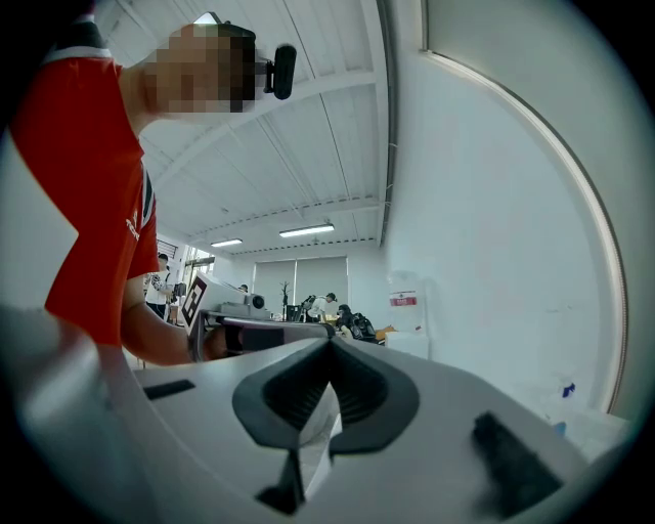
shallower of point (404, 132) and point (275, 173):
Point (404, 132).
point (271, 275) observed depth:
5.0 metres.
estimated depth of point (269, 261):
5.0 metres.
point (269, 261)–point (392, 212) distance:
4.1 metres.
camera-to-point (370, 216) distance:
3.3 metres.
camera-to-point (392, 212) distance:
2.5 metres.
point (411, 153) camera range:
1.1 metres.
